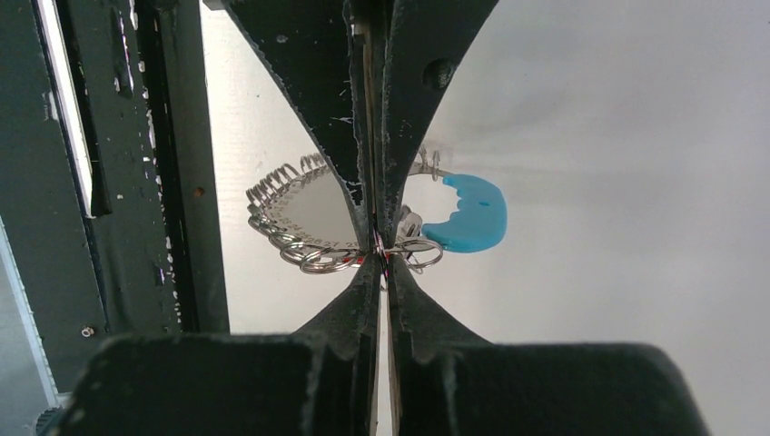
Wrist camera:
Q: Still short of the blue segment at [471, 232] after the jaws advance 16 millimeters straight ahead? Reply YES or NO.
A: YES
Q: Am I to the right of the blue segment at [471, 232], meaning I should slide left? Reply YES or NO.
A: NO
